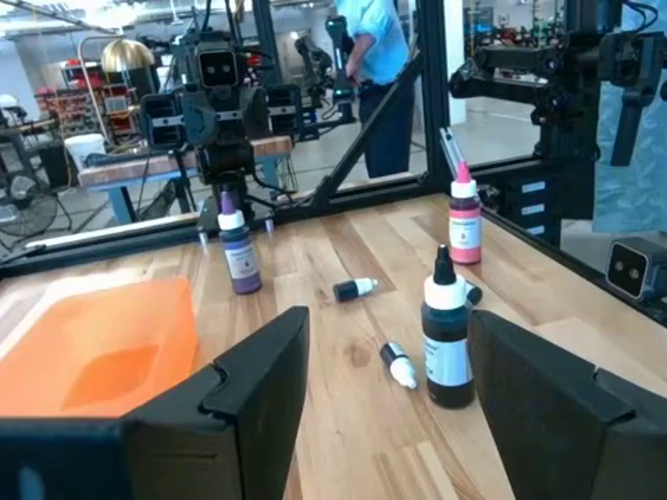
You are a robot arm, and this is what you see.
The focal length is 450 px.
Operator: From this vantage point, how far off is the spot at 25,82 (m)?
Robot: 4.088 metres
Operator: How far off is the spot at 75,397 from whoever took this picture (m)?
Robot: 0.409 metres
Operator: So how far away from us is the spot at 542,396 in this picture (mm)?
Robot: 72 millimetres
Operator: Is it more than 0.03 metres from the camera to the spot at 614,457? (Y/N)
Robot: Y
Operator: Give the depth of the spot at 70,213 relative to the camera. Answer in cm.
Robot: 413.0 centimetres
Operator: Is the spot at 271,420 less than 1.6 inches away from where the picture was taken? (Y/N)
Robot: N
